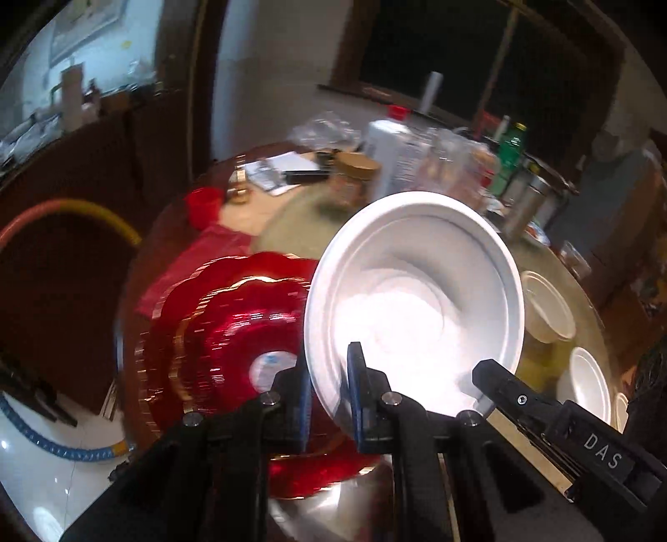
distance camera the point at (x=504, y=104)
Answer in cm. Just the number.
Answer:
106.9
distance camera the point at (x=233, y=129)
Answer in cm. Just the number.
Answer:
145.8
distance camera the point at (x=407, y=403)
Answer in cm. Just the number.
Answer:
7.5
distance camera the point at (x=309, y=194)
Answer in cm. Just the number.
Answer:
46.7
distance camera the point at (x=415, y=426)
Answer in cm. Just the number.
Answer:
6.4
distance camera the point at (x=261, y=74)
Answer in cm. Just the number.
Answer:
117.4
